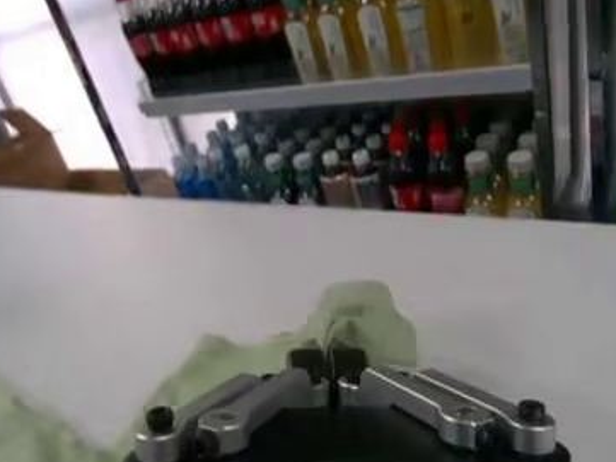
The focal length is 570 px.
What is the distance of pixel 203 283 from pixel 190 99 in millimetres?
870

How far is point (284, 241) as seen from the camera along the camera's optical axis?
1.322 feet

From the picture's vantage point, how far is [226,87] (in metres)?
1.142

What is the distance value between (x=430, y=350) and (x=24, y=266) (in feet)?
1.261

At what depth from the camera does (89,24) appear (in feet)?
7.366

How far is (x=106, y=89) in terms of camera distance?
239.9 centimetres

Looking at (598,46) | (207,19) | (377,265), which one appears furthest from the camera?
(207,19)

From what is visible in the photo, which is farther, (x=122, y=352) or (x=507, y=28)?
(x=507, y=28)

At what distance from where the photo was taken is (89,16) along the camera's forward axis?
2215 millimetres

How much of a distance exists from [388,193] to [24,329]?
0.737 metres

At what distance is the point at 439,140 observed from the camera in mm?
930

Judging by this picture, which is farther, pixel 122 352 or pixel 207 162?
pixel 207 162

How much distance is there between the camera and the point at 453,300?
0.297 m

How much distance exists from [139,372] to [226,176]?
1.002m

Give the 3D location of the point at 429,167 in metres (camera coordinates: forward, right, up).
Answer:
(0.958, 0.205, 0.107)

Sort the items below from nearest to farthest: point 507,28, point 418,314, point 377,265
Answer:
point 418,314 → point 377,265 → point 507,28

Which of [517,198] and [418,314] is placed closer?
[418,314]

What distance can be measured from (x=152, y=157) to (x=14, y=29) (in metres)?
0.851

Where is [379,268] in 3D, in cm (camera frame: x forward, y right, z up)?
(34.2, 4.3, -2.3)

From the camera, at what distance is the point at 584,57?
0.651 meters

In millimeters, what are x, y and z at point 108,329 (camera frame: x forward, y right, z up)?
(373, -132, -65)

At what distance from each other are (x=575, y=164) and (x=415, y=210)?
30.9 cm

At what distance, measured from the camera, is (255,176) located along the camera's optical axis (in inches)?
48.68
